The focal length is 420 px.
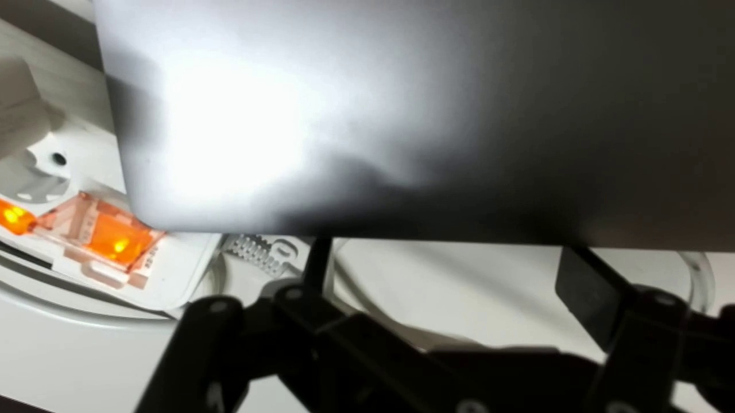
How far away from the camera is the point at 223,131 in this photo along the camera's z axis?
13.5 cm

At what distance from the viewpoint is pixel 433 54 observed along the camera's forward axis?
123 millimetres

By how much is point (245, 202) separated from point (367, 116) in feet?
0.172

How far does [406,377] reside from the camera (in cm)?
7.8

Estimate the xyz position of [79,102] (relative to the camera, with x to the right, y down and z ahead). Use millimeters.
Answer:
(-100, -36, 144)

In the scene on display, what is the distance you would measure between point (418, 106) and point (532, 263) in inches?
4.99

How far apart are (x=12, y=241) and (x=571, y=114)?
218 millimetres

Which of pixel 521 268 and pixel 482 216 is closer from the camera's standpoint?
pixel 482 216

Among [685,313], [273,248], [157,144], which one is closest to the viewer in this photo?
[685,313]

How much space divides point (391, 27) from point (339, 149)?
40mm

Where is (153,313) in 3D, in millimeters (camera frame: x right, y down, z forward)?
(-130, 63, 252)

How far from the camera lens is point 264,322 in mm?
111

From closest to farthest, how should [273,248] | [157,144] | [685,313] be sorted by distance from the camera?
[685,313] < [157,144] < [273,248]

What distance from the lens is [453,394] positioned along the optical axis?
0.237 feet

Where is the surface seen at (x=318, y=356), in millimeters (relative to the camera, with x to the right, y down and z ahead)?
(-12, 34, 95)

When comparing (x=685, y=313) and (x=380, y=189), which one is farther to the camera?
(x=380, y=189)

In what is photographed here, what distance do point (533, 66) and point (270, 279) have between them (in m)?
0.166

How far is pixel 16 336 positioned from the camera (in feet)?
0.883

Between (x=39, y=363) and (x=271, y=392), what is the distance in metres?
0.156

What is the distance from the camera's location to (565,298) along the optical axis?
0.505 ft

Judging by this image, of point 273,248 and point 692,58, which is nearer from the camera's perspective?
point 692,58

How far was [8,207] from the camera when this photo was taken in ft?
0.532

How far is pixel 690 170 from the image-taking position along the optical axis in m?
0.135
